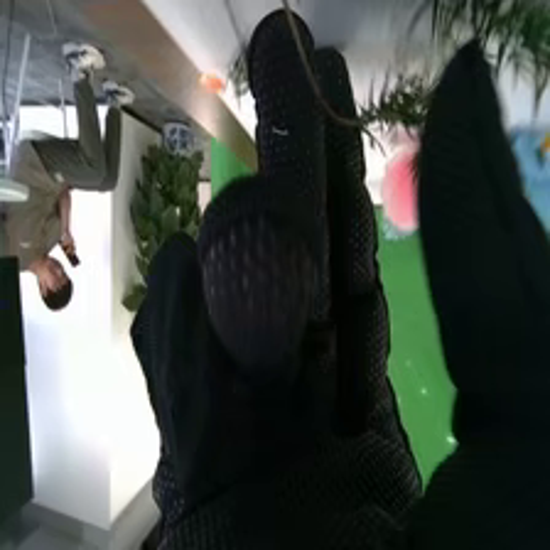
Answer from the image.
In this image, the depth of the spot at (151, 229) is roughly 8.8 ft.
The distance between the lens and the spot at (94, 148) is 6.7 ft.
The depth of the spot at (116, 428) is 8.6 ft.
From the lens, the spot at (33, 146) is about 6.1 ft away.
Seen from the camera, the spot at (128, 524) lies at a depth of 8.8 ft.
